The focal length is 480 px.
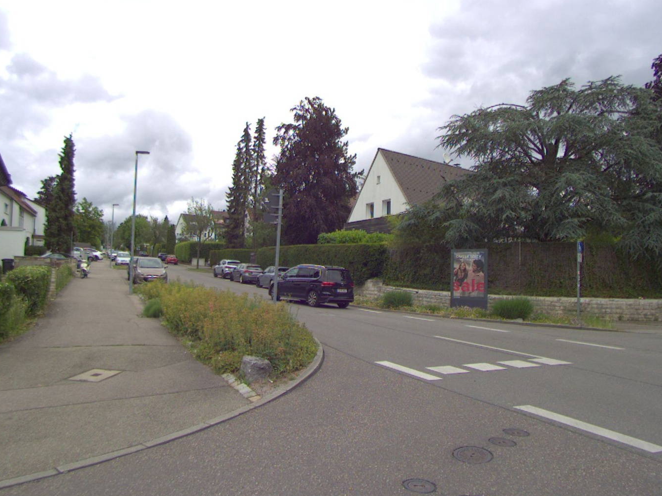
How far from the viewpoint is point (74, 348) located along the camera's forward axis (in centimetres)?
822

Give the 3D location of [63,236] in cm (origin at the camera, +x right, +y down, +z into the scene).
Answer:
(-2706, -112, 4659)

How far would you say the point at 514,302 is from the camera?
17.8m

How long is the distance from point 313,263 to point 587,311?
16.9m

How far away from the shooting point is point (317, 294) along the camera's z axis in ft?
62.6

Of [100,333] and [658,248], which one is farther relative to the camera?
[658,248]

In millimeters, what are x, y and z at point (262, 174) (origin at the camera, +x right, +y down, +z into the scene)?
(-7741, -7922, 54251)

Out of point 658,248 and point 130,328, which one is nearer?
point 130,328

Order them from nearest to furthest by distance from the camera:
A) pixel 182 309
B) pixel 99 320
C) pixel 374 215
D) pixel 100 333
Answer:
pixel 100 333, pixel 182 309, pixel 99 320, pixel 374 215

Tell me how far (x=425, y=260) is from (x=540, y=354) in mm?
15663

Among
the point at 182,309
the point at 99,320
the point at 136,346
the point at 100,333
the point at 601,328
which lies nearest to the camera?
the point at 136,346

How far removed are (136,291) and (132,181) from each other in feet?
15.2

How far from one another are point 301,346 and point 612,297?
694 inches

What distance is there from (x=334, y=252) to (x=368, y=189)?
13961 mm

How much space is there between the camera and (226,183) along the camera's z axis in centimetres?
6131

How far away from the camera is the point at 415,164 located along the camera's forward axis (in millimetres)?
42879

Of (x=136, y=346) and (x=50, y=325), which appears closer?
(x=136, y=346)

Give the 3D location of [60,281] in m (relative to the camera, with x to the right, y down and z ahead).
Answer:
(-13.69, 1.62, 23.27)

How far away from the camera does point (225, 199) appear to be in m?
58.8

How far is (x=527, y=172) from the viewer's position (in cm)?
2429

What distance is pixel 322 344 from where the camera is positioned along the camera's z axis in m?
9.78

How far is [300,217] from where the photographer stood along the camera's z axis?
54.6 metres

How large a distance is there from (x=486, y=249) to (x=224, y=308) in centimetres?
1674
